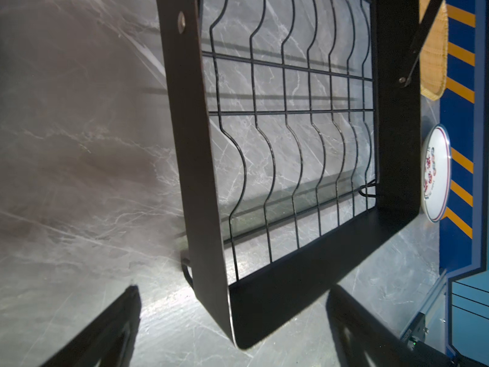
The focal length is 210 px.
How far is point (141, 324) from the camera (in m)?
0.148
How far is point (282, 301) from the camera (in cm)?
14.1
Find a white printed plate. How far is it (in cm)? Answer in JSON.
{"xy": [436, 172], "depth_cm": 49.9}
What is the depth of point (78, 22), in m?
0.122
